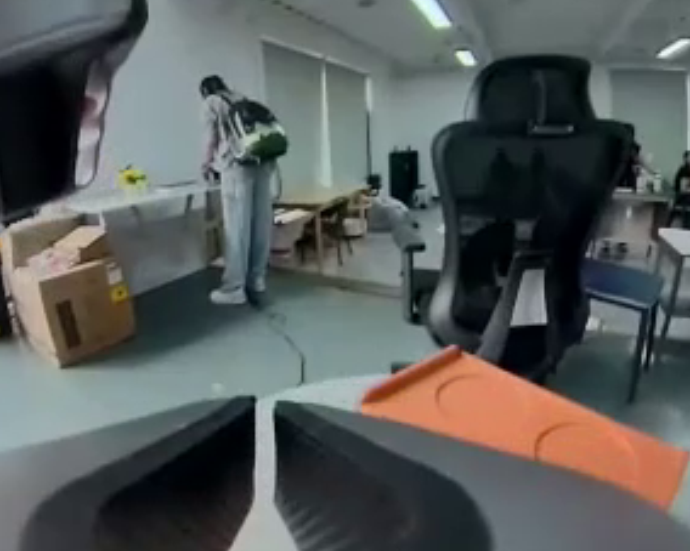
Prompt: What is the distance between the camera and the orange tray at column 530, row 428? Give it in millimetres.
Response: It's 282 millimetres away.

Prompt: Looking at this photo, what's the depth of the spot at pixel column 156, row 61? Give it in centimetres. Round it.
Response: The depth is 220 centimetres.

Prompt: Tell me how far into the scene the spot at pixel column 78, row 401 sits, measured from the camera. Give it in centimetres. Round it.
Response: The depth is 129 centimetres.

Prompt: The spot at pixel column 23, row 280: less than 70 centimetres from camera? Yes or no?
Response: no

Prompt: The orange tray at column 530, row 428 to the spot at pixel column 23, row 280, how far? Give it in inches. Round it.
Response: They're about 77 inches apart.

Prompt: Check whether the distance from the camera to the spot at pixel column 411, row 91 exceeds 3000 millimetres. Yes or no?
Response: yes

